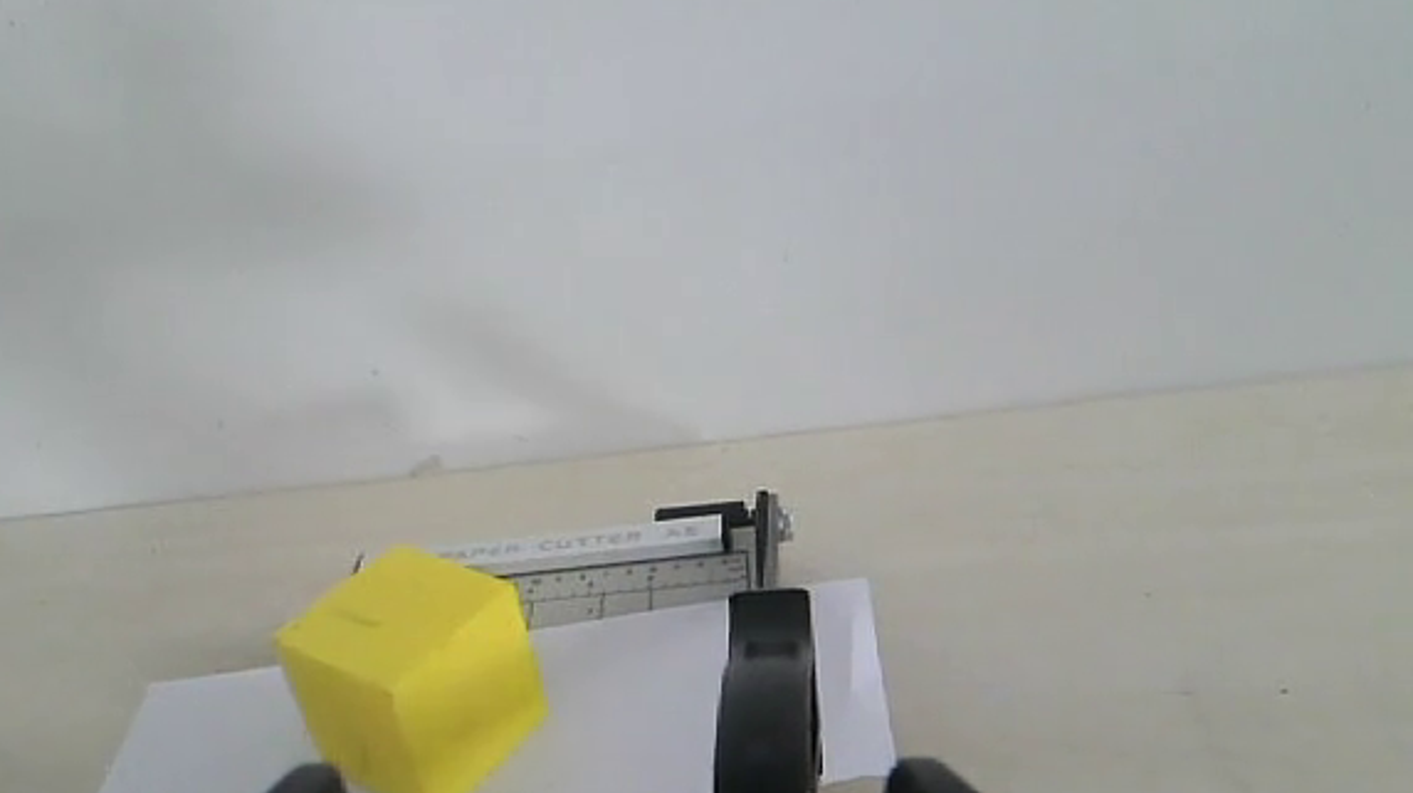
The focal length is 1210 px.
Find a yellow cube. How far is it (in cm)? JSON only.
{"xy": [411, 670], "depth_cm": 38.3}
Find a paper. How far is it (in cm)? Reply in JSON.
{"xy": [626, 747], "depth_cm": 42.3}
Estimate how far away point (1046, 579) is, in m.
0.516
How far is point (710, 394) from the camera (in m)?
0.645
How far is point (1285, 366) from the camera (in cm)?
60.9
